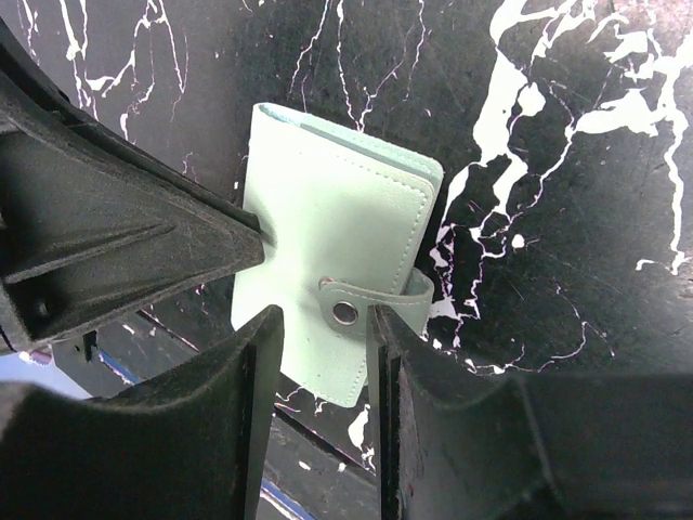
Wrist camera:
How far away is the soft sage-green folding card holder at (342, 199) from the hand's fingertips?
~39 millimetres
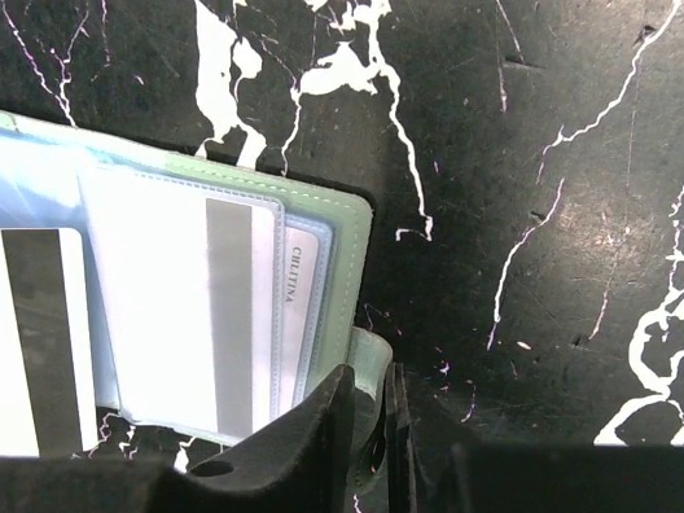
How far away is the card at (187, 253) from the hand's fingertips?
~62 millimetres
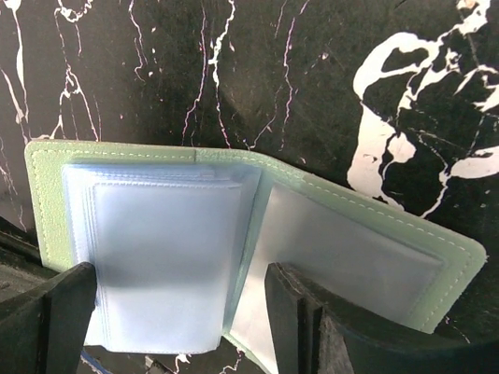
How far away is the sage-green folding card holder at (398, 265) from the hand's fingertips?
~79 millimetres
